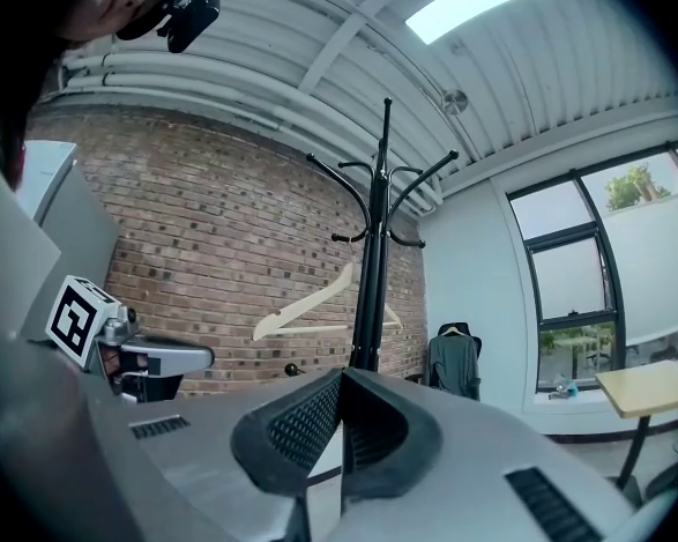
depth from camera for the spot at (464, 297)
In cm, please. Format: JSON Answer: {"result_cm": 155.5}
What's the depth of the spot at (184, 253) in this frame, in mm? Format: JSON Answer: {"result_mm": 752}
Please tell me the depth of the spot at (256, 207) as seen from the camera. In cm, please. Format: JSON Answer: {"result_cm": 103.4}
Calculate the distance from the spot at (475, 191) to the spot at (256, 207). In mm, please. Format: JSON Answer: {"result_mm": 2281}
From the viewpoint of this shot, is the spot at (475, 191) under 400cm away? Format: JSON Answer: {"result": true}
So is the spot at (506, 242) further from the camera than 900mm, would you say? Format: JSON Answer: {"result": true}
